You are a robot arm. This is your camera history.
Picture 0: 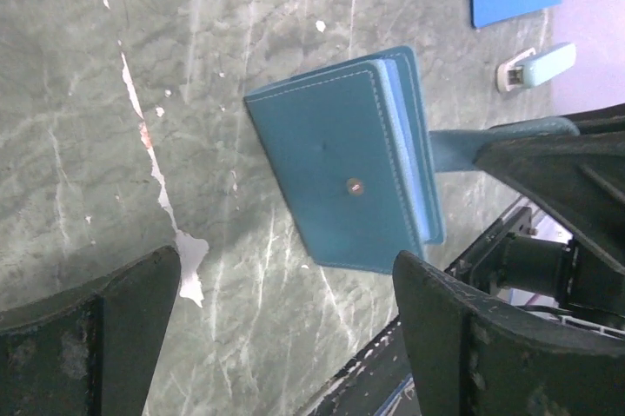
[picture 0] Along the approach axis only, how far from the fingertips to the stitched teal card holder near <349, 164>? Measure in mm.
44 millimetres
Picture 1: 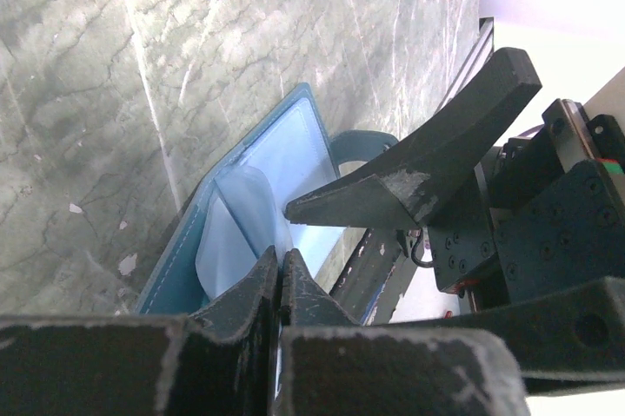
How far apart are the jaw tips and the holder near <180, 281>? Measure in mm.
45 millimetres
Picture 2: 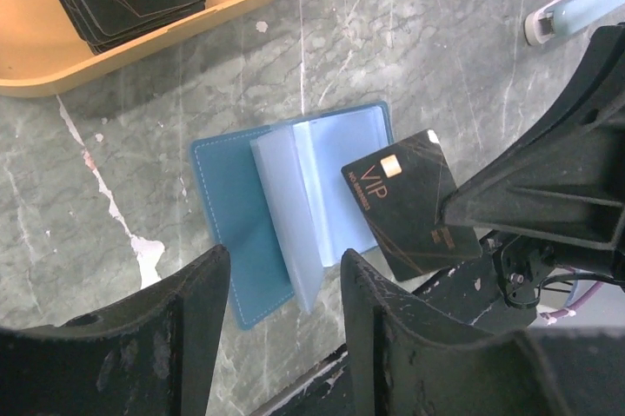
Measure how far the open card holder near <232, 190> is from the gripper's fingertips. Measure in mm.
81 millimetres
